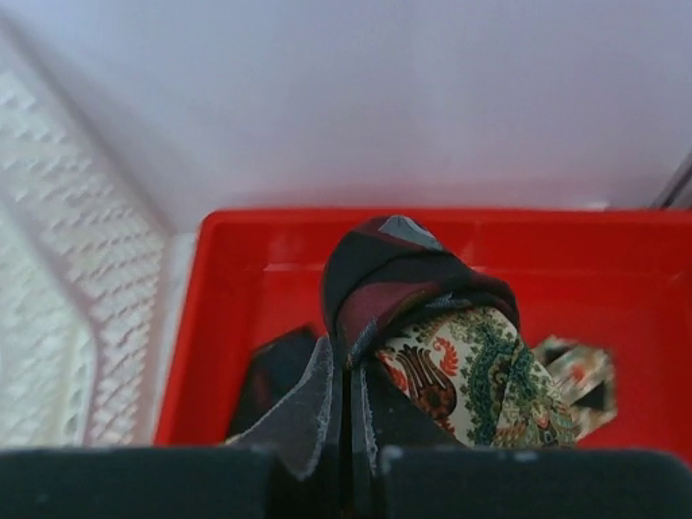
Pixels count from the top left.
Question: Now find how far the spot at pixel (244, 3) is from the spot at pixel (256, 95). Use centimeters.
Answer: 7.0 cm

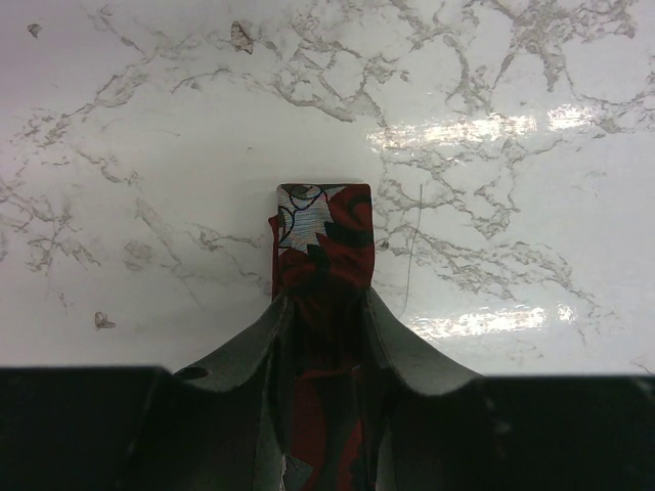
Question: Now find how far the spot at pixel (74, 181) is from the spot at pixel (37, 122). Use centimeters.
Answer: 2.7 cm

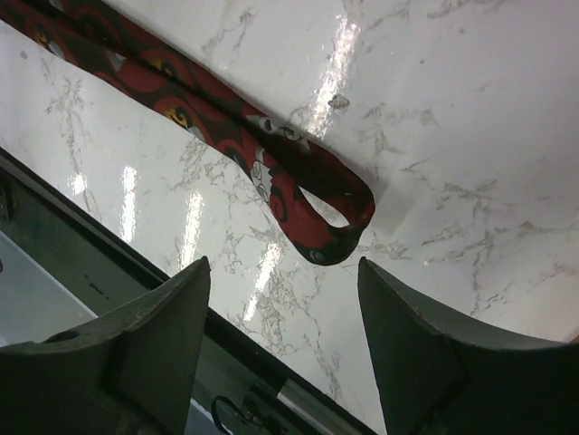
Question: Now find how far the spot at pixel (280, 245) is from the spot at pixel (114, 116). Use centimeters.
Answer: 19.1 cm

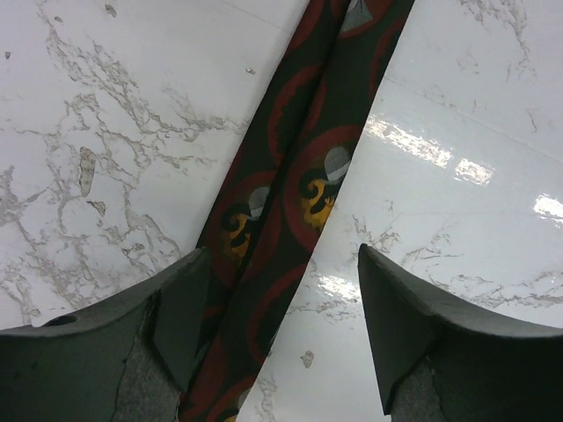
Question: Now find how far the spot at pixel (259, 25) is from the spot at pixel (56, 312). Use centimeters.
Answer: 20.0 cm

